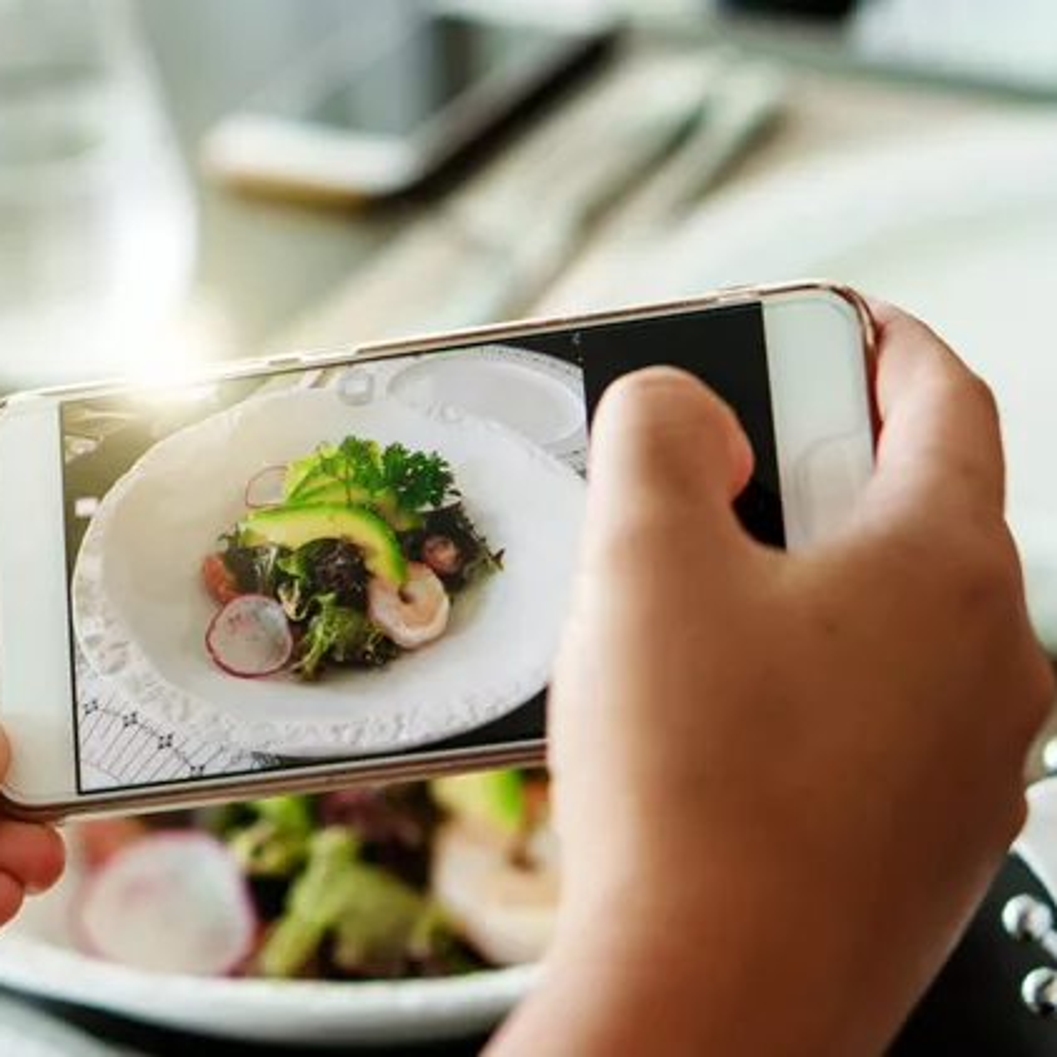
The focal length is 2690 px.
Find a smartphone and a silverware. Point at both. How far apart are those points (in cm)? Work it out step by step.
Smartphone: at (346, 547), depth: about 43.0 cm
Silverware: at (554, 201), depth: about 69.6 cm
Offset across the image: about 10.4 cm
Depth offset = 69.6 - 43.0 = 26.6 cm
Distance = sqrt(offset across the image^2 + depth offset^2) = sqrt(10.4^2 + 26.6^2) = 28.6 cm
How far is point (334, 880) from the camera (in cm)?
53.8
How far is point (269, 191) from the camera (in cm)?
75.2
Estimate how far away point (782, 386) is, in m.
0.419
